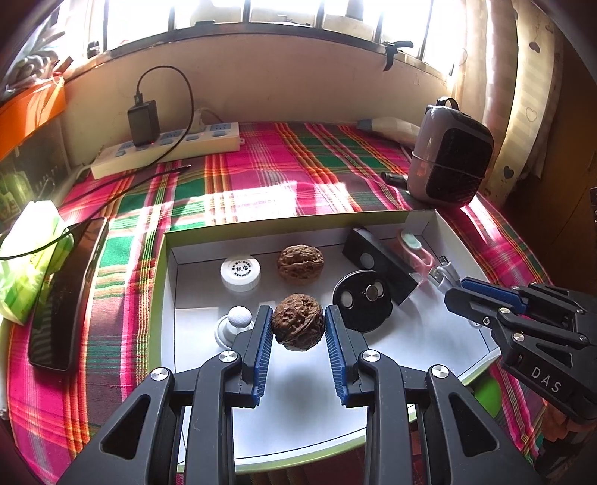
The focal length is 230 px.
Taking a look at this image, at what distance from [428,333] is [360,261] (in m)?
0.080

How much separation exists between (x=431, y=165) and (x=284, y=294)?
0.734 ft

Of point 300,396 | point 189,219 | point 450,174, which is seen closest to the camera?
point 300,396

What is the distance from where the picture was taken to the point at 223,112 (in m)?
0.370

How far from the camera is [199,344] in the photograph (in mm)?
128

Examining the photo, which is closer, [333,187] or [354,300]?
[354,300]

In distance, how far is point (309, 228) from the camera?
0.573 ft

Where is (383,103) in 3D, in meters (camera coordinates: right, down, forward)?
(0.199, -0.352, 0.428)

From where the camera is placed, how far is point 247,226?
158mm

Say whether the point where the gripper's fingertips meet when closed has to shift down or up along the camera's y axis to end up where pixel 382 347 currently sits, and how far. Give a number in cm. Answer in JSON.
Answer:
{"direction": "down", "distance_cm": 3.0}

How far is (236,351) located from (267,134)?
15.11 inches

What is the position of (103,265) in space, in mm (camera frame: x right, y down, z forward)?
(-178, 11, 155)

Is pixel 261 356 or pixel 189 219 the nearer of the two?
pixel 261 356

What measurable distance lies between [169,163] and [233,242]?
219mm

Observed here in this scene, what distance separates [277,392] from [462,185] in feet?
1.005

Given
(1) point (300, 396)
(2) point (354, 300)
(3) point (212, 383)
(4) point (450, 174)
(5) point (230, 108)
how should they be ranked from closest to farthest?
1. (3) point (212, 383)
2. (1) point (300, 396)
3. (2) point (354, 300)
4. (4) point (450, 174)
5. (5) point (230, 108)

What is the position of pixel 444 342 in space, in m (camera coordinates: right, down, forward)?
(0.115, 0.070, 0.144)

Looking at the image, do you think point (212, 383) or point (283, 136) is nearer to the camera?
point (212, 383)

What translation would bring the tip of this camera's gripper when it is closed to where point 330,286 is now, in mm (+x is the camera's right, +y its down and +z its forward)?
(25, -10, 39)

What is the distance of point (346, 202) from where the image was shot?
0.813 feet

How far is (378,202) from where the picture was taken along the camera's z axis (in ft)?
0.844

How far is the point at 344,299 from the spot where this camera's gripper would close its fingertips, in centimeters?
3.2

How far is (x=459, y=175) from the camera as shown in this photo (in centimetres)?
22.6

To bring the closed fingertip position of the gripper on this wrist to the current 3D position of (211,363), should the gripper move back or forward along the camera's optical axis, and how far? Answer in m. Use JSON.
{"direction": "back", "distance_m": 0.058}

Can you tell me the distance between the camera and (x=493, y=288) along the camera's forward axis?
11.9 centimetres

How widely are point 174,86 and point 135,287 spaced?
0.376m

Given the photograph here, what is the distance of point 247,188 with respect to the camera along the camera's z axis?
0.244 meters
